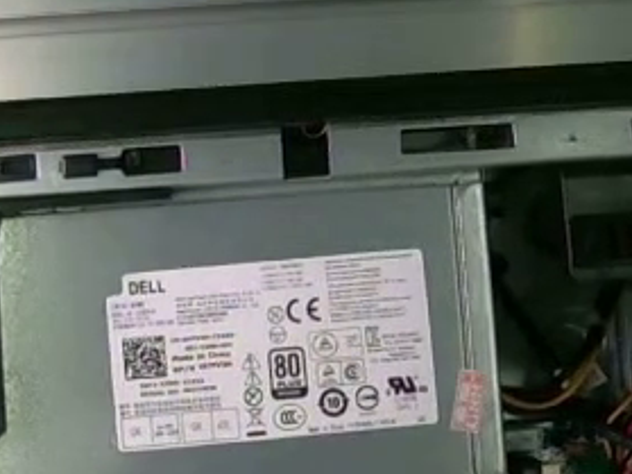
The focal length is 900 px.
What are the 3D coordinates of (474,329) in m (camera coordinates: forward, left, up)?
(0.223, -0.038, -0.022)

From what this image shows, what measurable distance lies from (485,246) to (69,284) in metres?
0.101

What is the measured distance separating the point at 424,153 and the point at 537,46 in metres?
0.205

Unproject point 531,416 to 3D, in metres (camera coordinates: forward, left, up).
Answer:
(0.360, -0.083, -0.070)

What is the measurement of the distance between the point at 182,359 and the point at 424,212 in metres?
0.069

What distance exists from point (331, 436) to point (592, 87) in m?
0.103

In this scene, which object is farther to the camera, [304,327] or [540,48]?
[540,48]

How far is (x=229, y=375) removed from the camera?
21.4 cm

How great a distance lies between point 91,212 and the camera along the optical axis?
21.1cm

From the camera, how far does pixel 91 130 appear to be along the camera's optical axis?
0.663 feet

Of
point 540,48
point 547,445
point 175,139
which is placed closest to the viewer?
point 175,139

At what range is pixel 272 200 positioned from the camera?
0.712ft

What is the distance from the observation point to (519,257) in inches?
15.01

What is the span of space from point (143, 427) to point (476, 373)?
81 millimetres

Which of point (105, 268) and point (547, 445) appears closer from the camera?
point (105, 268)

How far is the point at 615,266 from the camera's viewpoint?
0.232 m

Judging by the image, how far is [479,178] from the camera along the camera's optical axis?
0.735 ft

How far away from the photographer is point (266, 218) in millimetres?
217

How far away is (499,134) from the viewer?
217 millimetres

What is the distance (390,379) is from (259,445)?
35 mm

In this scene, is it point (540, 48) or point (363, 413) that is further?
point (540, 48)

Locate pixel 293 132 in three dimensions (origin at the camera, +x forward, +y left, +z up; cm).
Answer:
(20.9, 0.6, 2.4)

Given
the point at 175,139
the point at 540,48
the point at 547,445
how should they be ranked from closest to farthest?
the point at 175,139 < the point at 547,445 < the point at 540,48
